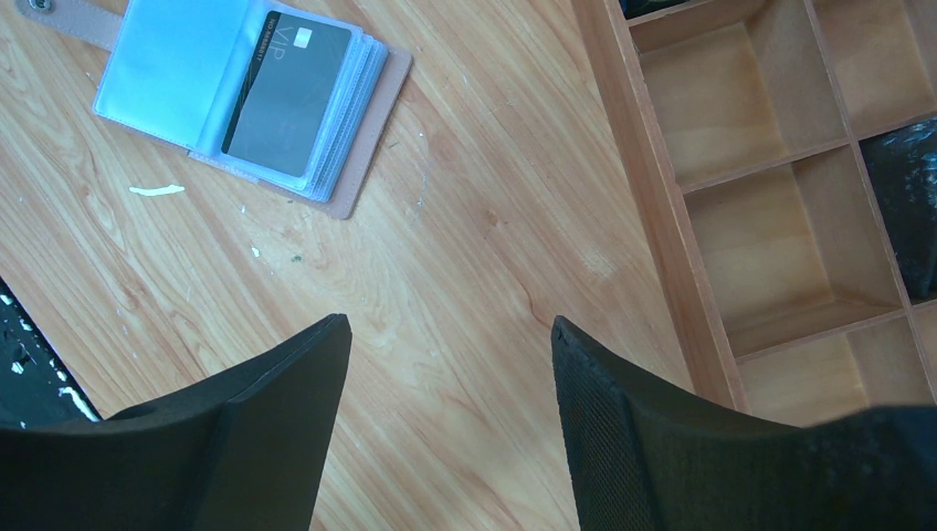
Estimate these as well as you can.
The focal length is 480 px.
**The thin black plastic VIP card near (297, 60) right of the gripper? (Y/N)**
N.

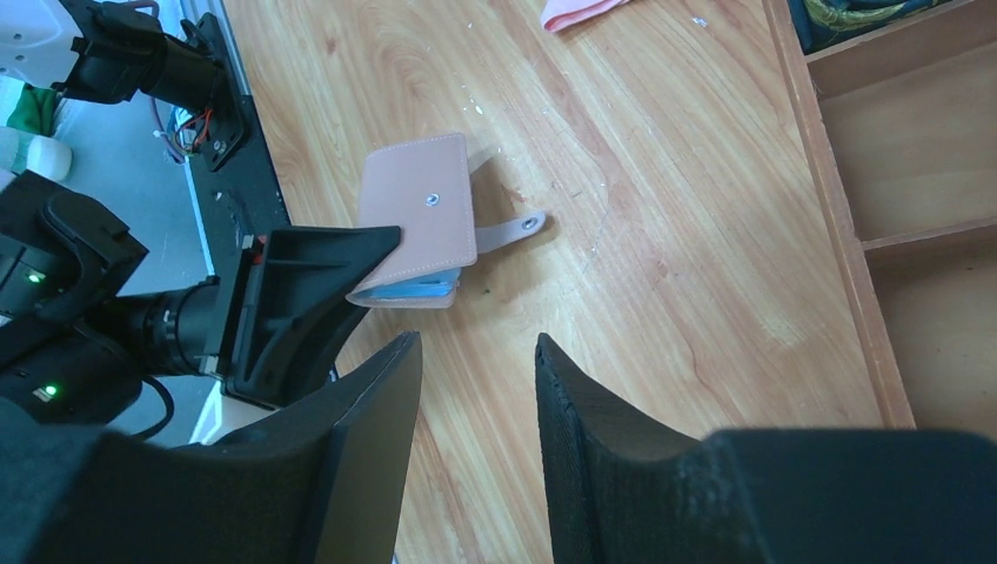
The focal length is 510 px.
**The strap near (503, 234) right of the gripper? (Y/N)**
Y.

